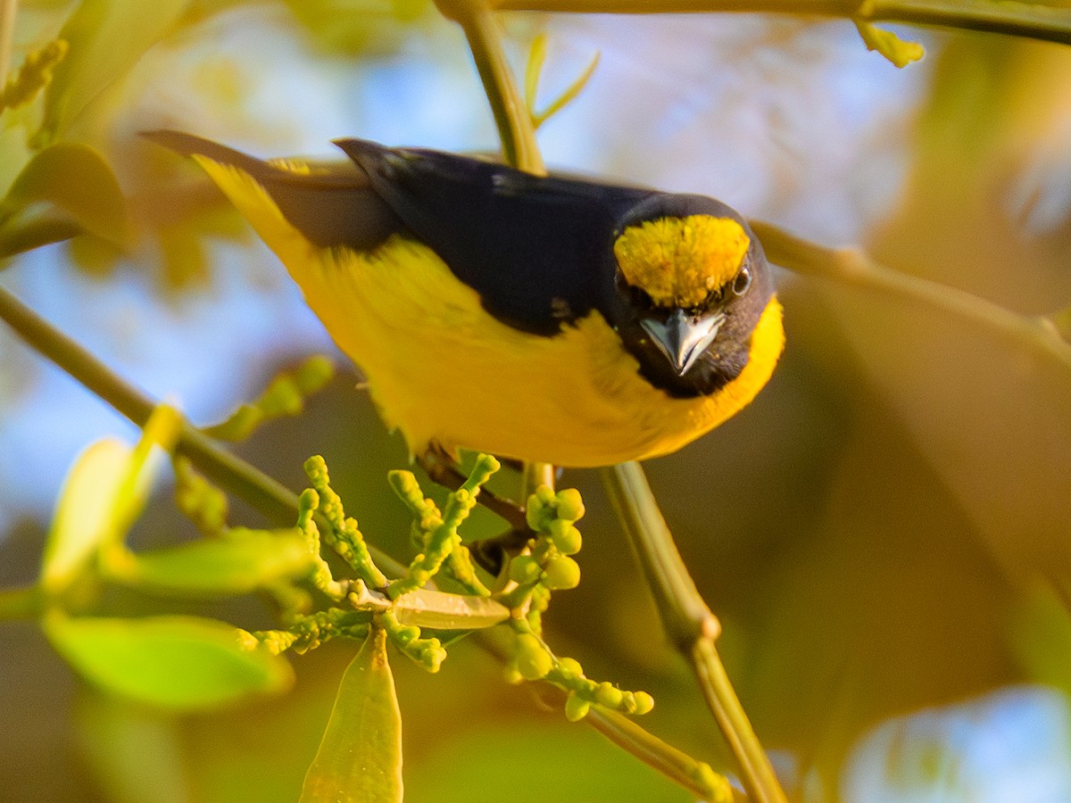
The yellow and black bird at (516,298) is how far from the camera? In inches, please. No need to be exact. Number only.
9
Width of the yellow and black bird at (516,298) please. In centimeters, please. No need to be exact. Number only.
4
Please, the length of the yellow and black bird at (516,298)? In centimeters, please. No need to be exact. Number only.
9
